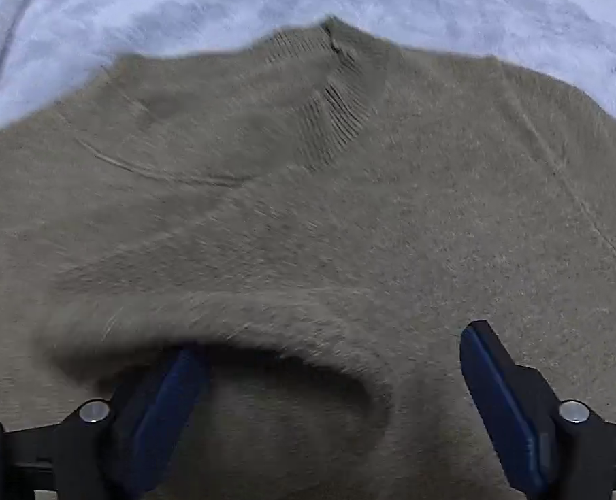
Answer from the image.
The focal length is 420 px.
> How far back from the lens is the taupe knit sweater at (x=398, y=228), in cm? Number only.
19.2
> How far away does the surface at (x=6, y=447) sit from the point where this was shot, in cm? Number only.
6.5
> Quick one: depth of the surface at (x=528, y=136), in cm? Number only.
23.0
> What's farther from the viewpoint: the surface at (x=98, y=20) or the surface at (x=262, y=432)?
surface at (x=98, y=20)
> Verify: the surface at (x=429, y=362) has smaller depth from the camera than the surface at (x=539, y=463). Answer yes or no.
No.
